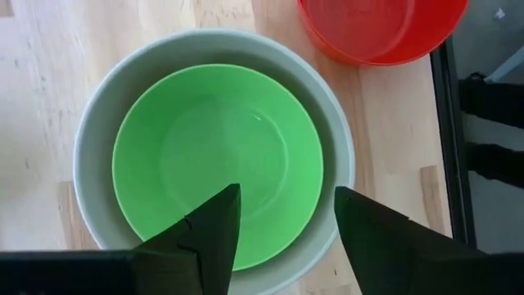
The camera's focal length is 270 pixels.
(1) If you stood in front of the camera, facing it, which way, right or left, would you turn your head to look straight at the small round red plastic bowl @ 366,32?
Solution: left
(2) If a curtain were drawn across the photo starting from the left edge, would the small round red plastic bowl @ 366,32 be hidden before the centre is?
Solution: no
